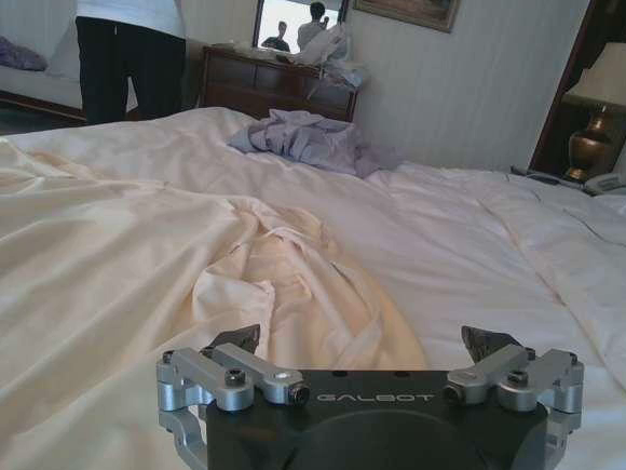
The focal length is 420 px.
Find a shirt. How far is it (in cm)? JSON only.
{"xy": [143, 0], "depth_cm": 140.8}
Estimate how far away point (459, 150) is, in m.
3.609
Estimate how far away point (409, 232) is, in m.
0.789
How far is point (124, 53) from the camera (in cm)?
149.2
